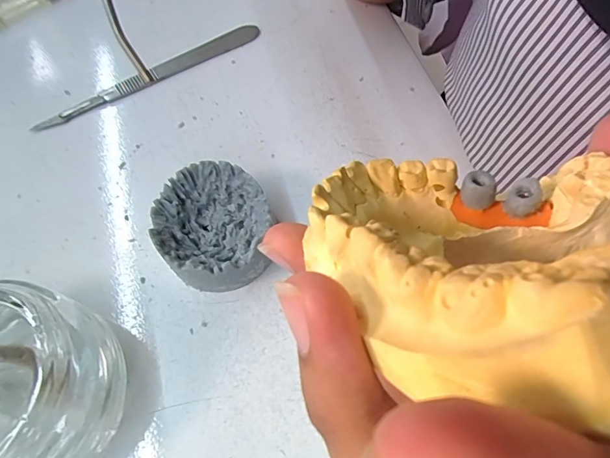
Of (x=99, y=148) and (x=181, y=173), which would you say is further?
(x=99, y=148)

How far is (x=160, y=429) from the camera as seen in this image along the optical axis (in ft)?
0.543

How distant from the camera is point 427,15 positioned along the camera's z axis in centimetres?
25.1

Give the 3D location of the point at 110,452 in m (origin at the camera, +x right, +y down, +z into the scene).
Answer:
(-0.074, 0.085, 0.162)

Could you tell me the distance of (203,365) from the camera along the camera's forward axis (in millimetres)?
176

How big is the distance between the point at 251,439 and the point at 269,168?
126 millimetres

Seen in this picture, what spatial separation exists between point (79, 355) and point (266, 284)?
0.081 m

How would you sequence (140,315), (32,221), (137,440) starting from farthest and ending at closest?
(32,221)
(140,315)
(137,440)

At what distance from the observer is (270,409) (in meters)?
0.168

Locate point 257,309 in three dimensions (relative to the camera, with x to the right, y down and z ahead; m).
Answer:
(-0.021, 0.035, 0.186)

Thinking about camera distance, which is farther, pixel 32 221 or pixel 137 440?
pixel 32 221

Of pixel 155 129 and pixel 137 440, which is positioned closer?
pixel 137 440

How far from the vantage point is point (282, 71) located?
0.818ft

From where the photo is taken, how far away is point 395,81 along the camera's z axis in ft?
0.796

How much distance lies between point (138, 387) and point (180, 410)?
2.0 cm

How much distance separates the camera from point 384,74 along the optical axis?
245 mm

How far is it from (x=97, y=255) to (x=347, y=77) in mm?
165

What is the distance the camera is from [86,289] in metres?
0.191

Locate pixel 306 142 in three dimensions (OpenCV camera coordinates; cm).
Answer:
(0.1, -4.6, 22.6)

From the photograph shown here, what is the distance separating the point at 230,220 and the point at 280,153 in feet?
0.166

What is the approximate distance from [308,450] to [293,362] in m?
0.033

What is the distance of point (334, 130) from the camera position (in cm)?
22.8

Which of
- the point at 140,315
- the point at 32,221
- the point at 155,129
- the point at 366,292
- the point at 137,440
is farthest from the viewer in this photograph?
the point at 155,129
